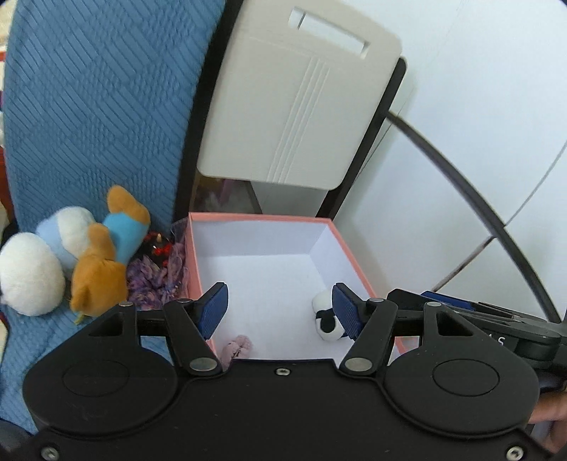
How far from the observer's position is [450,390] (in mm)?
46

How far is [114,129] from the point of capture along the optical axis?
30.7cm

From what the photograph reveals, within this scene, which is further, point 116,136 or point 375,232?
point 375,232

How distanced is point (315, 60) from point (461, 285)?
0.462 meters

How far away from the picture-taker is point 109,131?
0.306 meters

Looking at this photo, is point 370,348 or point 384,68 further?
point 384,68

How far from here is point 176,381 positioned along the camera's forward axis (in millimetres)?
53

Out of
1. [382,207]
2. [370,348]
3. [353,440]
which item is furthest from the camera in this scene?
[382,207]

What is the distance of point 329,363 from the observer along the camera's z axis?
0.064m

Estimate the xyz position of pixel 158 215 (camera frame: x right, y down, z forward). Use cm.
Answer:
(-22.5, -3.5, 42.7)

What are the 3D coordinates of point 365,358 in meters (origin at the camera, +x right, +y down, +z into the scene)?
(0.022, 0.034, 0.065)

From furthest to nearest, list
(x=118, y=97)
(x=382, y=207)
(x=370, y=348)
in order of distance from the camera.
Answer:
(x=382, y=207) → (x=118, y=97) → (x=370, y=348)

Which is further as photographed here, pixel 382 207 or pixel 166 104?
pixel 382 207

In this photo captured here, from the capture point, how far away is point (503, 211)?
338mm

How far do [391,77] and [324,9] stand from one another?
0.599 ft

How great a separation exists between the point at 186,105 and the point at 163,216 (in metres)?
0.200

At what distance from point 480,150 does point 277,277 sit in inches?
18.52

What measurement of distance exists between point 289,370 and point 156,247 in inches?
16.43

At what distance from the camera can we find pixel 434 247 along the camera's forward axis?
1.514 ft

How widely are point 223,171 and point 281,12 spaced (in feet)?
0.908

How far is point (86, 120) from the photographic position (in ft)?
0.909

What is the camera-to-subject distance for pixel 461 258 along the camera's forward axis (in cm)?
40.8

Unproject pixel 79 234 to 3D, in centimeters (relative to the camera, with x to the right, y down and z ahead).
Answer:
(-33.7, -0.1, 33.5)
